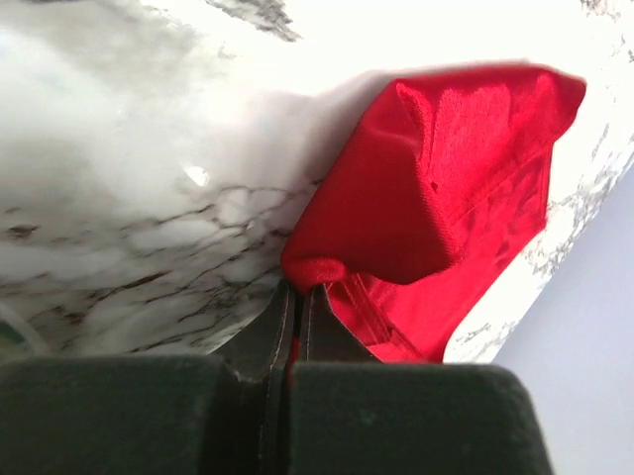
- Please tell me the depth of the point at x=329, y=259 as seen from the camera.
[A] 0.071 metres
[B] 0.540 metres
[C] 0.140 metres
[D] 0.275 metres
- C
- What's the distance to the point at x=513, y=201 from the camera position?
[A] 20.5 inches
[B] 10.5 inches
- B
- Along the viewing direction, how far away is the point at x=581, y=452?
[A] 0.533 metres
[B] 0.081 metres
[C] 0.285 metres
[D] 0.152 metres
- A
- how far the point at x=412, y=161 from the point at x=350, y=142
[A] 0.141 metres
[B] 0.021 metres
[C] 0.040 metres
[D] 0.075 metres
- B
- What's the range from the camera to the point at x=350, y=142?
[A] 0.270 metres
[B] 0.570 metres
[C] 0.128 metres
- C
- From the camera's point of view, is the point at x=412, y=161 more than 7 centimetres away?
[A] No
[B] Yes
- B
